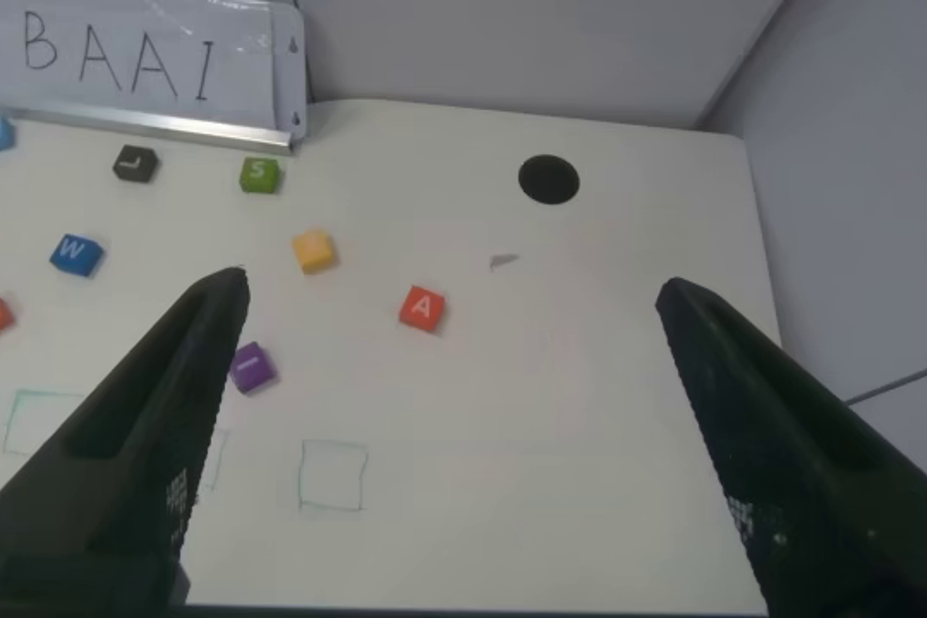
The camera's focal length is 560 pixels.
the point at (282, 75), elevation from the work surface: 6.5 cm
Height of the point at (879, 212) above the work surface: 10.9 cm
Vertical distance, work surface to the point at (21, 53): 5.4 cm
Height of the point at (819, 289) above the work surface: 3.6 cm
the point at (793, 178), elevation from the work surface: 4.5 cm
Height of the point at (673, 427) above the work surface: 0.0 cm
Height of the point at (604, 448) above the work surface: 0.0 cm
